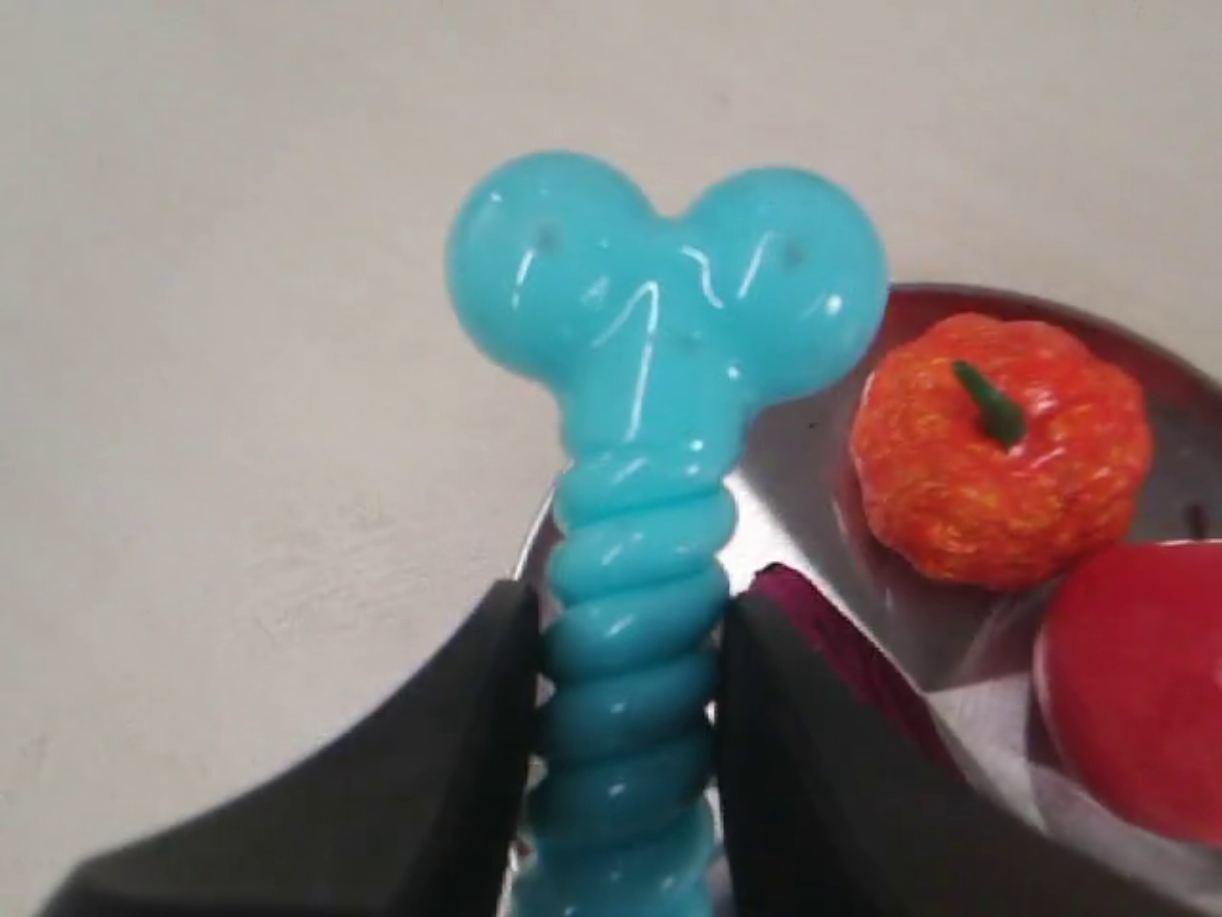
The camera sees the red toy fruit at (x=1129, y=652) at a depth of 227 mm.
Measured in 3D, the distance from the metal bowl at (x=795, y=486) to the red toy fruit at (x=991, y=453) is 68 mm.
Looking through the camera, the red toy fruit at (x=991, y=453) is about 258 mm away.
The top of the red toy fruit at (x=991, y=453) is 66 mm above the work surface.
